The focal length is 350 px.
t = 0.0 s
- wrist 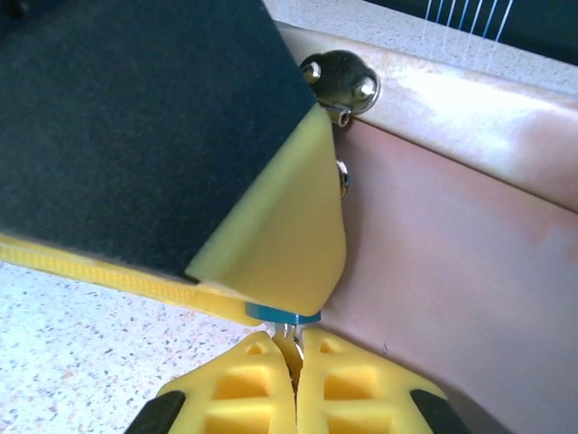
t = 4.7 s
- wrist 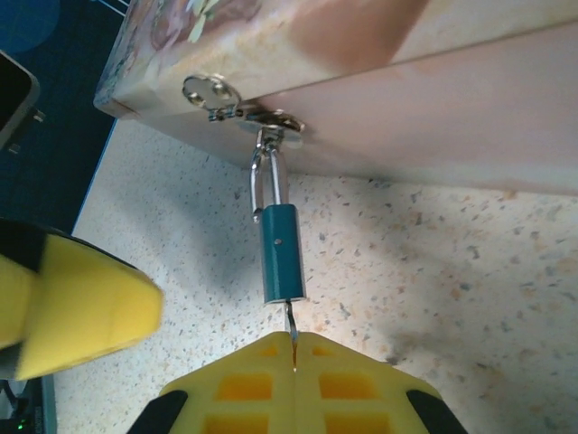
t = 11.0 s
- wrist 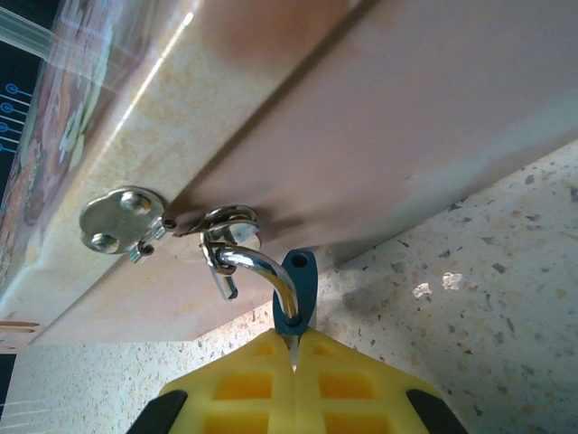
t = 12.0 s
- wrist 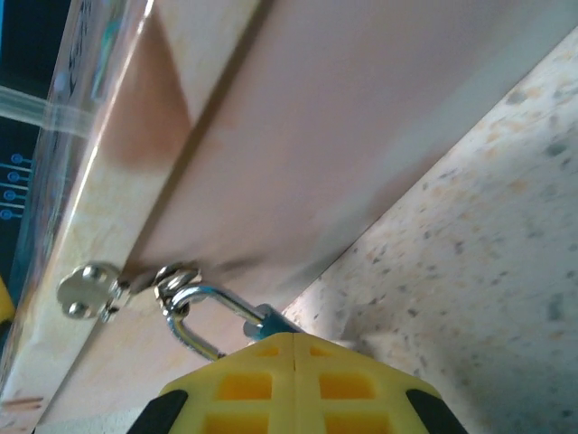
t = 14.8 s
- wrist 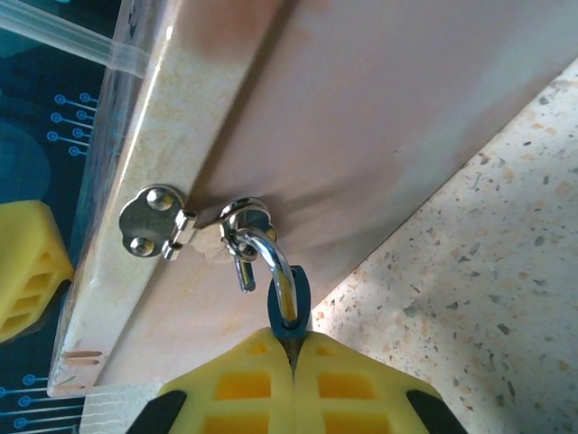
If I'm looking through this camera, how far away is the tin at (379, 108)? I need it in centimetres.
7.4 cm
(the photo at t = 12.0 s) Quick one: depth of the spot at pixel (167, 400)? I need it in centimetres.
6.1 cm
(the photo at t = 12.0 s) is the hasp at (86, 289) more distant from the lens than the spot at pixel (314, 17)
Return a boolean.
true
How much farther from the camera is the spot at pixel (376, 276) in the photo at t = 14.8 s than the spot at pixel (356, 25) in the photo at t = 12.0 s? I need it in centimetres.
5.7 cm
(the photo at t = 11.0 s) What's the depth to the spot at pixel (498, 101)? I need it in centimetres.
6.3 cm
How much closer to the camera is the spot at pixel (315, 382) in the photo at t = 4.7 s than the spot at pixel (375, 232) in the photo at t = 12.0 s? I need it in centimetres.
5.0 cm
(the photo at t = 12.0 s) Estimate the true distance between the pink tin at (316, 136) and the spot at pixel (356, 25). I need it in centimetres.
2.4 cm
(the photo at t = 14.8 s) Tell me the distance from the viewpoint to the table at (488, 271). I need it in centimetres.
9.1 cm
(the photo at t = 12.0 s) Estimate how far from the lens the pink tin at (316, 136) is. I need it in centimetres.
8.1 cm
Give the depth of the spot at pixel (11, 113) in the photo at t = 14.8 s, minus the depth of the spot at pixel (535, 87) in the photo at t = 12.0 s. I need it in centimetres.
54.7 cm
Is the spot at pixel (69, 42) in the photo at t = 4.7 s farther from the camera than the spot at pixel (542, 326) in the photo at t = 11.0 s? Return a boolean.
true
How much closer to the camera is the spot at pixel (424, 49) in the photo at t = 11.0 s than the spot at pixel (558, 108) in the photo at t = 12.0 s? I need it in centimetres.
3.2 cm
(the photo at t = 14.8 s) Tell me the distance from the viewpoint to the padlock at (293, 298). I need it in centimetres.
8.5 cm
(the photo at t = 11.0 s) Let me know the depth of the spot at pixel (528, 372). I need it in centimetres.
7.8 cm
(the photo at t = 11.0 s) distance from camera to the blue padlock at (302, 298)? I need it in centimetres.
9.3 cm
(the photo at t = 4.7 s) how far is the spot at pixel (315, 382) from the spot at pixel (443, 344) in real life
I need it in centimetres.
5.5 cm
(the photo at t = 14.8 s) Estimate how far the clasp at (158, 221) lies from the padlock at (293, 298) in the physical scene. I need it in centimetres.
3.6 cm
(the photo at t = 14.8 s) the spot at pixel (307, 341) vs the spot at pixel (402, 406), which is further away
the spot at pixel (307, 341)
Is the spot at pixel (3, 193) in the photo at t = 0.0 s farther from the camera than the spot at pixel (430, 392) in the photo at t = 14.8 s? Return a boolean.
false
